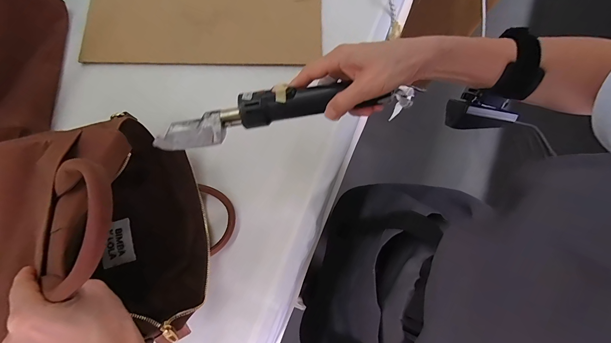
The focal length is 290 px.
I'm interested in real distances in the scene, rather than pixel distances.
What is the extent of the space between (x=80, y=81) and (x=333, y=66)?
42.5 centimetres

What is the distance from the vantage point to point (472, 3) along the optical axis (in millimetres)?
899

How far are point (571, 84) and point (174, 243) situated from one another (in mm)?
487

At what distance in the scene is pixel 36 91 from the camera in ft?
1.43

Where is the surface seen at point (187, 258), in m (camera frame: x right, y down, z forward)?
(-0.156, 0.115, 0.381)

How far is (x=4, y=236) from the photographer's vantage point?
1.017ft

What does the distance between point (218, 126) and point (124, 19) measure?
0.30 meters

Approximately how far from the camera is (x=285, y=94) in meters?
0.30

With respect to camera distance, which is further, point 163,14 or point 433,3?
point 433,3

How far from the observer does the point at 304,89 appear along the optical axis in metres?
0.30

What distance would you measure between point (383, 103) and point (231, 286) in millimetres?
309

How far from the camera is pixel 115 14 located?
1.487ft

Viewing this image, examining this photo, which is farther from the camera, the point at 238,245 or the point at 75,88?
the point at 75,88

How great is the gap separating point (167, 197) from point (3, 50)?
311 mm

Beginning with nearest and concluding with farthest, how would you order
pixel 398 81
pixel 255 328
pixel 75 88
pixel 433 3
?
pixel 398 81 → pixel 255 328 → pixel 75 88 → pixel 433 3

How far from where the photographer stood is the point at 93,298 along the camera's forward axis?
0.804 ft

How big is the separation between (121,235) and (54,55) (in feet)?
1.05

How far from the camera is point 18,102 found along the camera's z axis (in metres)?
0.41

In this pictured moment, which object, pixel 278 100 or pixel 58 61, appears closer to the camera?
pixel 278 100

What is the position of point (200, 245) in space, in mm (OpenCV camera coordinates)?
(-142, 100, 391)

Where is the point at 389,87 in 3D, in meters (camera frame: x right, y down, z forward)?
(0.079, -0.079, 0.270)

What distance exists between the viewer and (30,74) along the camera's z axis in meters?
0.43

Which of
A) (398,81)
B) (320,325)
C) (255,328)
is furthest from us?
(320,325)
